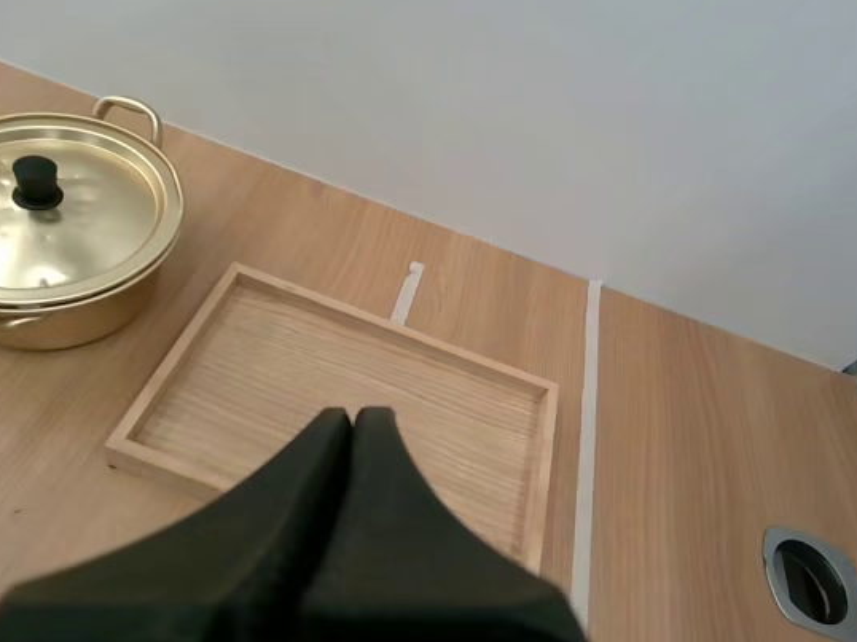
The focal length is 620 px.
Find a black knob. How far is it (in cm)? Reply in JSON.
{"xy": [39, 183], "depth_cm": 36.7}
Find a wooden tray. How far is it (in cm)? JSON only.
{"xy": [344, 389], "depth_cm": 43.2}
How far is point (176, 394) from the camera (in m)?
0.397
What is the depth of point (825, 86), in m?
0.421
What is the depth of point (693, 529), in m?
0.439
